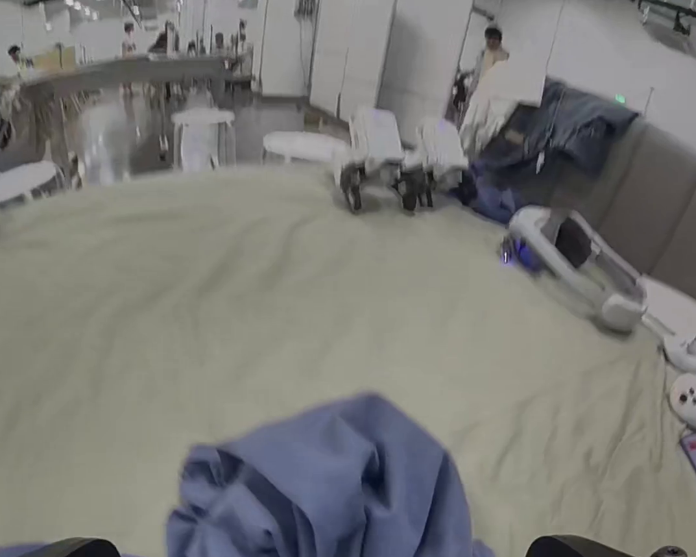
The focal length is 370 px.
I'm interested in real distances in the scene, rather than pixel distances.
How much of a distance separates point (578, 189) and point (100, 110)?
6129 mm

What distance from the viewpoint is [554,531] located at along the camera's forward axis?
9.27 inches

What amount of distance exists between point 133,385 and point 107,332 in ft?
0.306

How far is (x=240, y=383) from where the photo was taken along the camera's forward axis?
32.1cm

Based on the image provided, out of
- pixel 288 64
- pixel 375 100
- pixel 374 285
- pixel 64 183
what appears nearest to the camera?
pixel 374 285

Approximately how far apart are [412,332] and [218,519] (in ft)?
1.020

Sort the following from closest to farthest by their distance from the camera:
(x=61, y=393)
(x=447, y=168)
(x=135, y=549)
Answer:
1. (x=135, y=549)
2. (x=61, y=393)
3. (x=447, y=168)

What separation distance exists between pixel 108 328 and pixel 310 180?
58.1 centimetres

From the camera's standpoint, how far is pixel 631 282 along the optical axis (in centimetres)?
50.2

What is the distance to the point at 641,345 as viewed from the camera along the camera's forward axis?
52.4 cm

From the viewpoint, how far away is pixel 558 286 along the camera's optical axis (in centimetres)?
60.3

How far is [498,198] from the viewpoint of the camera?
2.724 feet

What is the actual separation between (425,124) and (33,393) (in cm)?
85.5

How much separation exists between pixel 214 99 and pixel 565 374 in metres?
6.207

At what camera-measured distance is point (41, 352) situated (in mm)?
302

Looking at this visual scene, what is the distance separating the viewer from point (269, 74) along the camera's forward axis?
5.119 metres

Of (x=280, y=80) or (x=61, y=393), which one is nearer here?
(x=61, y=393)

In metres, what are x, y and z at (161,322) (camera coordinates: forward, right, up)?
(0.370, -0.205, -0.042)

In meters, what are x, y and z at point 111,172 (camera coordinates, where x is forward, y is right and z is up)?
(2.410, -1.768, 0.909)

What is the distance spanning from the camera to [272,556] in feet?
0.478

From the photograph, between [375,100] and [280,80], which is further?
[280,80]

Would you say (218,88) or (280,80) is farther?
(218,88)

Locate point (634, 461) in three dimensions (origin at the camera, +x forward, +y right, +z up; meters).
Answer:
(0.309, 0.345, -0.190)
